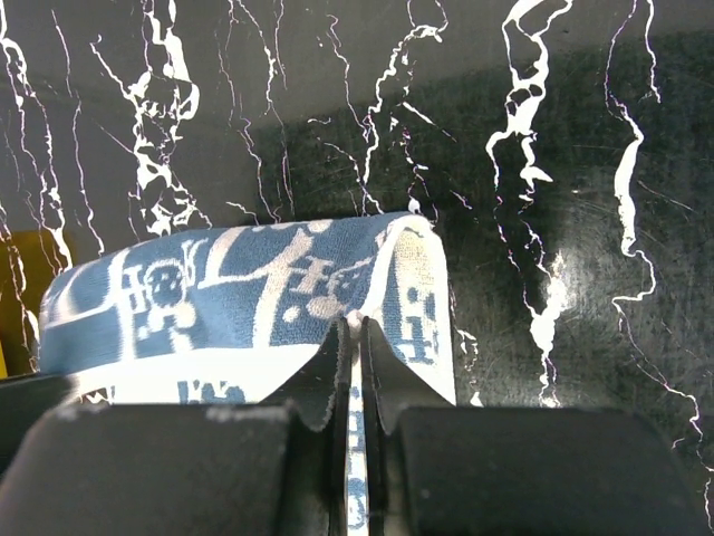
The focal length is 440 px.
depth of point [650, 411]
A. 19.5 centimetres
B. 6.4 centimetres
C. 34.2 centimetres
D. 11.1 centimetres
A
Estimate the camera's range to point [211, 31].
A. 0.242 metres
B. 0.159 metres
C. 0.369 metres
A
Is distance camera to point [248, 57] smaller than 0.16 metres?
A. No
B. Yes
A
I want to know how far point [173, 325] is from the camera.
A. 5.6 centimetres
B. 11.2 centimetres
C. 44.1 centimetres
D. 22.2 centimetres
D
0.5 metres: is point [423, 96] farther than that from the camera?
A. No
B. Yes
A
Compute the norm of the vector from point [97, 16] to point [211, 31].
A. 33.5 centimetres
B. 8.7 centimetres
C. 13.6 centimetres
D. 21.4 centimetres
B
